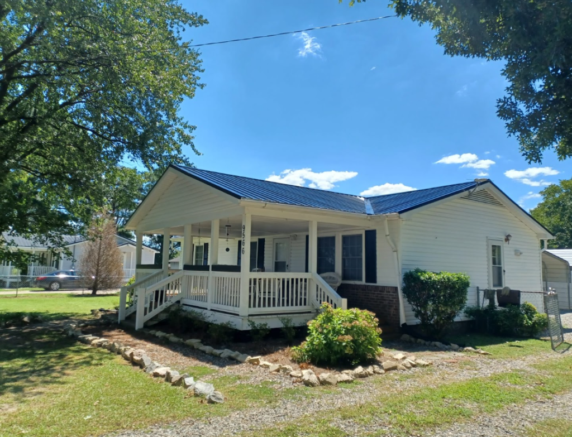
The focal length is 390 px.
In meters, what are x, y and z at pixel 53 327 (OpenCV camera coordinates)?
(-6.59, 3.11, 11.16)

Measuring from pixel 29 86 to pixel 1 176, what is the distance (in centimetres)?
326

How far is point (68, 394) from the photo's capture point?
529 centimetres

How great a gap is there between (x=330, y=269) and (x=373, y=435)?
326 inches

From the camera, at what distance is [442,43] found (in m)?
5.73

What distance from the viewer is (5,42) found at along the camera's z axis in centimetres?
981

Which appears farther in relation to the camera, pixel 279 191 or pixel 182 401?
pixel 279 191

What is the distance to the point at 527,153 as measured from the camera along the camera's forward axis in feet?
16.0

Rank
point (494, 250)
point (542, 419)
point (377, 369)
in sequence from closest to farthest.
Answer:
point (542, 419)
point (377, 369)
point (494, 250)

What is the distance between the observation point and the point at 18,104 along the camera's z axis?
12508mm

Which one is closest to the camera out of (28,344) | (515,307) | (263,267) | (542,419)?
(542,419)

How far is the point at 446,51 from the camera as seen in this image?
5.75m

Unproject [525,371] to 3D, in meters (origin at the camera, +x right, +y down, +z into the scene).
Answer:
(4.12, 2.64, 6.76)

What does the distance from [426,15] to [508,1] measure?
145 centimetres

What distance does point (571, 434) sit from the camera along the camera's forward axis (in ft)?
13.6

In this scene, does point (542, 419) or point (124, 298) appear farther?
point (124, 298)

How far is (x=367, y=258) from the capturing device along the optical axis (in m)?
10.9

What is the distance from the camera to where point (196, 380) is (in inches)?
237

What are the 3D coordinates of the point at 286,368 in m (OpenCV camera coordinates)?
(0.00, 2.44, 6.42)

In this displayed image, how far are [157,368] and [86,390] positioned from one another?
1107 millimetres

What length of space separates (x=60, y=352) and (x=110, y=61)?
8.01 metres

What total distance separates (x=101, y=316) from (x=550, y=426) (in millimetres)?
12883

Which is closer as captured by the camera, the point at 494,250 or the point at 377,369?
the point at 377,369
